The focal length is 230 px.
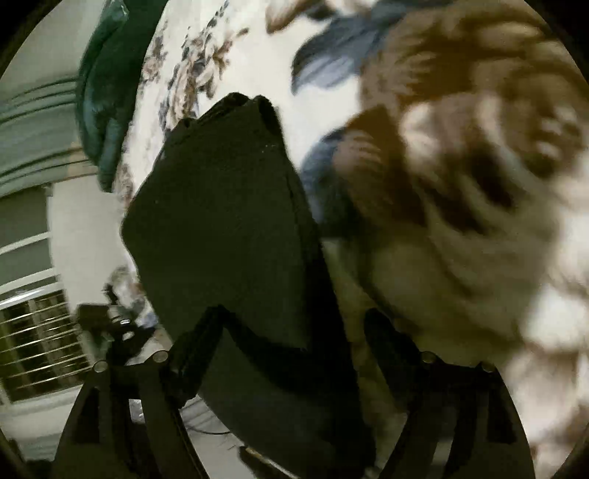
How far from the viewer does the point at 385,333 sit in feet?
0.247

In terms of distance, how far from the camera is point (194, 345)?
3.32 inches

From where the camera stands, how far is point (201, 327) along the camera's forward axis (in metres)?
0.100

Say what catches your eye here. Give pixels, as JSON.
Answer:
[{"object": "green cloth", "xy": [107, 100]}]

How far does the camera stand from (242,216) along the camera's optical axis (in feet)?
0.343

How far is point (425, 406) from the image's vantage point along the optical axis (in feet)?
0.138

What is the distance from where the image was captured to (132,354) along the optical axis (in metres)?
0.298

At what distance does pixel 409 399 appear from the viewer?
0.050m

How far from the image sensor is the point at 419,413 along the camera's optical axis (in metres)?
0.040

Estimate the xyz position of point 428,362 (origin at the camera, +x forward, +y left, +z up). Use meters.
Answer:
(0.058, -0.045, -0.038)
